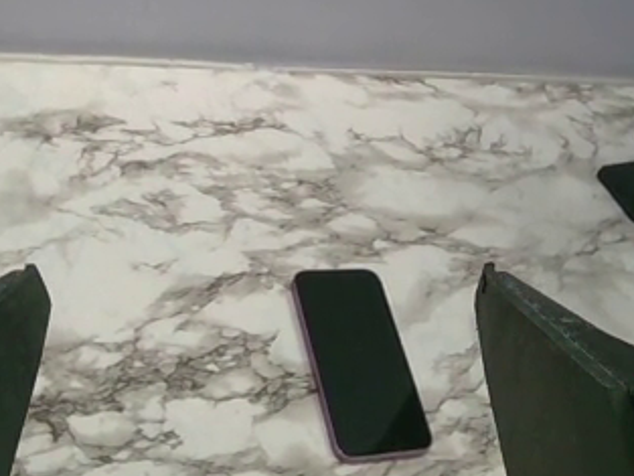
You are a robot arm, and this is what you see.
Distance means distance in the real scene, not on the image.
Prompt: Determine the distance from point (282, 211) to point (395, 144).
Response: I'd say 15.6cm.

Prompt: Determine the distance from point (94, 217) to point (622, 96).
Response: I'd say 64.1cm.

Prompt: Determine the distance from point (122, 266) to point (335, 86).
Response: I'd say 30.8cm.

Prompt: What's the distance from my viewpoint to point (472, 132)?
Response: 78.8cm from the camera.

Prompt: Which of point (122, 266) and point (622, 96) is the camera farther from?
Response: Point (622, 96) is further.

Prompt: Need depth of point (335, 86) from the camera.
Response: The depth is 76.5cm.

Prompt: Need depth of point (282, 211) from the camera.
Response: That's 63.9cm.

